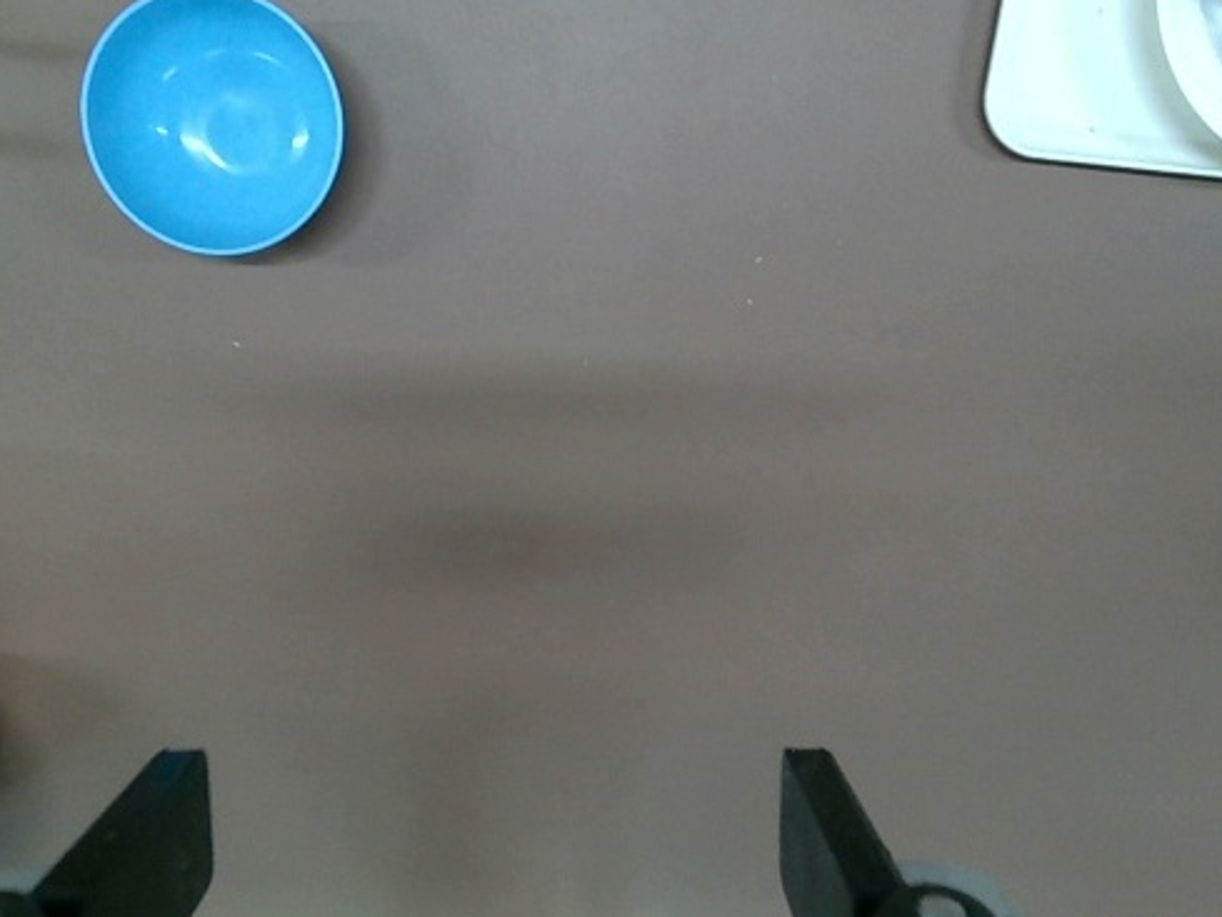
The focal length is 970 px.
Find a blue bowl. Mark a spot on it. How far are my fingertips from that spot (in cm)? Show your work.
Where the fingertips would meet: pixel (499, 769), depth ≈ 16.4 cm
Blue bowl: pixel (211, 103), depth ≈ 52.8 cm
Forward = object depth − fingertip depth = 52.8 − 16.4 = 36.4 cm
Right of the fingertips ≈ -18.1 cm
Down from the fingertips ≈ -22.7 cm
Total distance = √(forward² + right² + down²) = √(36.4² + (-18.1)² + (-22.7)²) = 46.6 cm
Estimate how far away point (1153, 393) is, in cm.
57.4
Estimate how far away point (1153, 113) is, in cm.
53.9
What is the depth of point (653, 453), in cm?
58.5
